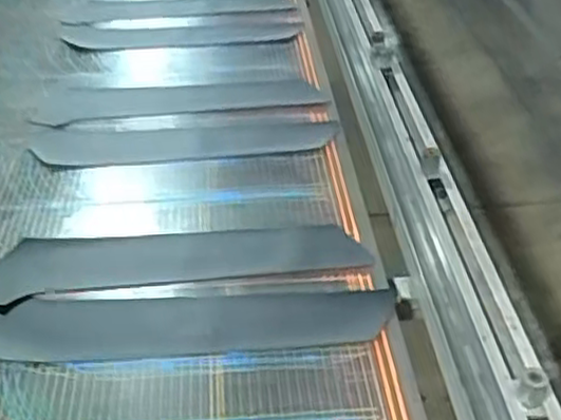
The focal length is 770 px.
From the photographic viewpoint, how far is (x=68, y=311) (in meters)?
0.912

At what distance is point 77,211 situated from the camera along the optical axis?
1098 mm

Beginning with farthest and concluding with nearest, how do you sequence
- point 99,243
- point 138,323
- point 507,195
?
point 507,195, point 99,243, point 138,323

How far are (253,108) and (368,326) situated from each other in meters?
0.559

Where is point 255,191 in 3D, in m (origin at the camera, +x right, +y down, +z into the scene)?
(-0.036, -0.026, 1.084)

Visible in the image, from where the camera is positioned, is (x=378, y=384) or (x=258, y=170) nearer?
(x=378, y=384)

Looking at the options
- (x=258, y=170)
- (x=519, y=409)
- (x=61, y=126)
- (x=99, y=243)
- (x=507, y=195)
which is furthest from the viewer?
(x=507, y=195)

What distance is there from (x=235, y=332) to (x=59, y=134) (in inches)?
23.59

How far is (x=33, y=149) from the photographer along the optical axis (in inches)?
49.51

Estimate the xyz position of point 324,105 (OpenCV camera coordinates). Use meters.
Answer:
(0.074, -0.175, 1.287)

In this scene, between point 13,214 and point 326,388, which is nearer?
point 326,388

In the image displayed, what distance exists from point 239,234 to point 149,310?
0.163 metres

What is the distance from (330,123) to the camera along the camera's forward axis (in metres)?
1.228

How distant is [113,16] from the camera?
2.008m

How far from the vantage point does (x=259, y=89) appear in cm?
137.1

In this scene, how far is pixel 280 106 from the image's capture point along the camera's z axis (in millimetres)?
1312

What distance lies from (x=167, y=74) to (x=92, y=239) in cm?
57.7

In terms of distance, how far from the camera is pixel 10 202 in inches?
44.42

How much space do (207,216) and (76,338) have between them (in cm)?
26.2

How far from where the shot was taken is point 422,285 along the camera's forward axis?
37.51 inches

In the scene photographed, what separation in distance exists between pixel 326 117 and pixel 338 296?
16.78 inches

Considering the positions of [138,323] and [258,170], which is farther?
[258,170]

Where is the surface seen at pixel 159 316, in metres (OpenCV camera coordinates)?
(-0.141, 0.123, 0.896)
